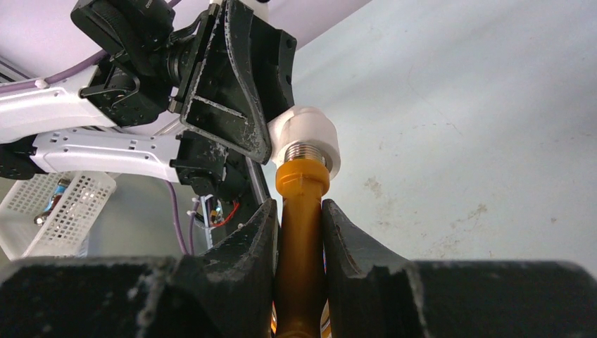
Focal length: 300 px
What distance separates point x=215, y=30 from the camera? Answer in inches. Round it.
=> ~9 inches
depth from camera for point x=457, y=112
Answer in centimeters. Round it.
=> ~45 centimeters
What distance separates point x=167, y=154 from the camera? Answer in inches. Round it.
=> ~18 inches
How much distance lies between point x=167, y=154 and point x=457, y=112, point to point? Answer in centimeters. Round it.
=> ~44 centimeters
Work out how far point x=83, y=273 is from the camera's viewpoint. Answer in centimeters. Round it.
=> ~3 centimeters
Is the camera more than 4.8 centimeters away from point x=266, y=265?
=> Yes
